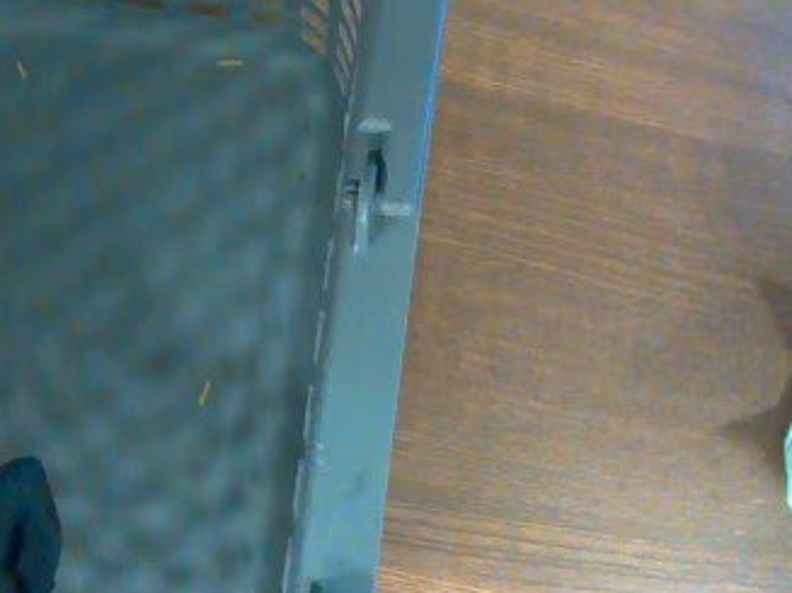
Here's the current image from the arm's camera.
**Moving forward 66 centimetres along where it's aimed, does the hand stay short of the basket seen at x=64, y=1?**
No

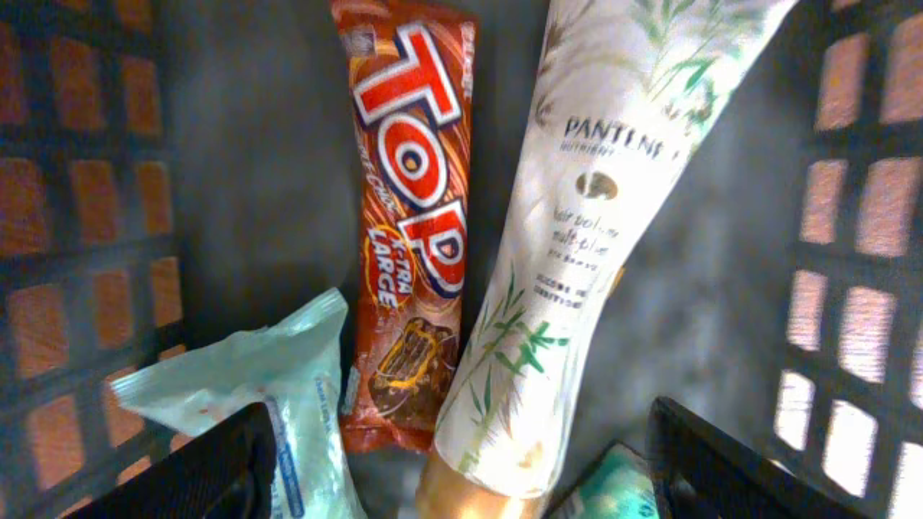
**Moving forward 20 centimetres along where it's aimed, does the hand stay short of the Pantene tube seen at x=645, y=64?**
No

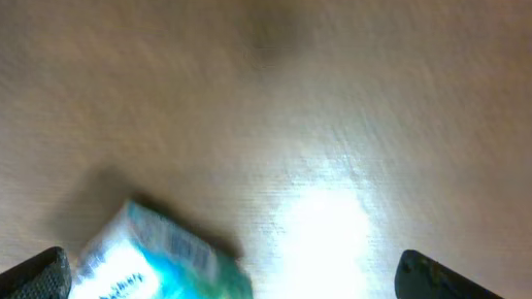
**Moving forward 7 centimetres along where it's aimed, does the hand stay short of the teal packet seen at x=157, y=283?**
No

